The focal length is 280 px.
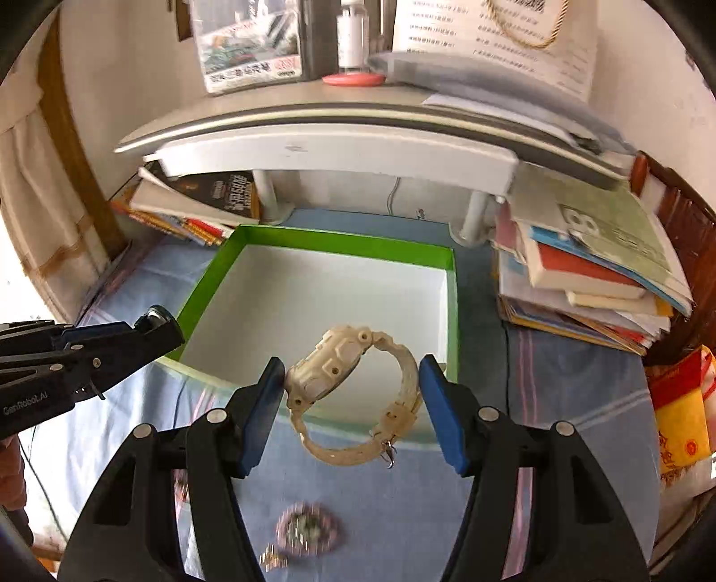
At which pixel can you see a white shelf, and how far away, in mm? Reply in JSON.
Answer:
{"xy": [336, 151], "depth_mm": 140}

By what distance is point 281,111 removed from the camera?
137mm

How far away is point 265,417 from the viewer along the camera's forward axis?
8.4cm

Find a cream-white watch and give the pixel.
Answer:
(353, 384)

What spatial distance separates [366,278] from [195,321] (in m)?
0.219

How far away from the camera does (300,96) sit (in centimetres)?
16.1

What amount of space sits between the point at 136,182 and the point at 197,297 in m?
0.354

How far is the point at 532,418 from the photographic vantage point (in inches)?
9.09

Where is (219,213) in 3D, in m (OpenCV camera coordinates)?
(-0.206, -0.118, 0.371)

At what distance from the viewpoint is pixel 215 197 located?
383 mm

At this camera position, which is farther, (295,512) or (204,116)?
(295,512)

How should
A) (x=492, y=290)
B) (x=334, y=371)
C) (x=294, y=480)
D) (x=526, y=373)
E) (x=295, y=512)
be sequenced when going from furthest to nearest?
1. (x=492, y=290)
2. (x=526, y=373)
3. (x=294, y=480)
4. (x=295, y=512)
5. (x=334, y=371)

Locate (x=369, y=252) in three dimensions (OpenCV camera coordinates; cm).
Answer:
(1.8, -4.6, 32.8)

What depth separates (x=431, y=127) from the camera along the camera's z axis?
4.98 inches

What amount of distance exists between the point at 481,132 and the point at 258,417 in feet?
0.551

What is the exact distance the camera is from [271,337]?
31.0cm

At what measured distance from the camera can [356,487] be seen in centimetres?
20.7

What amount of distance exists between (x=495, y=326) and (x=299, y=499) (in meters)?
0.289

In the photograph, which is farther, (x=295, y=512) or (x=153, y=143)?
(x=295, y=512)
